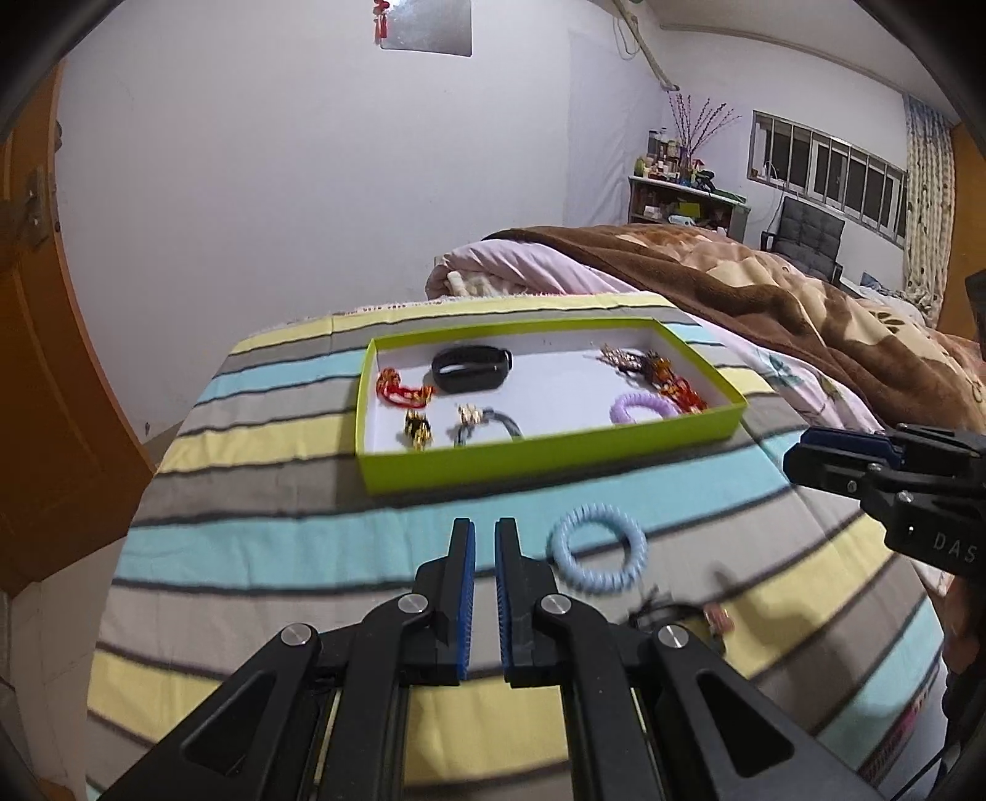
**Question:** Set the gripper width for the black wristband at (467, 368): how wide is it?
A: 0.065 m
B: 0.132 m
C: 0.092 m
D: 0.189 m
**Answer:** A

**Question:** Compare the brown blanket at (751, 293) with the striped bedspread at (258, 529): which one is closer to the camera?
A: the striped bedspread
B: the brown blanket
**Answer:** A

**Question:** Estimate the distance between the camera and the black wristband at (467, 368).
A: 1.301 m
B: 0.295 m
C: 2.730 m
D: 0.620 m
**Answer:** B

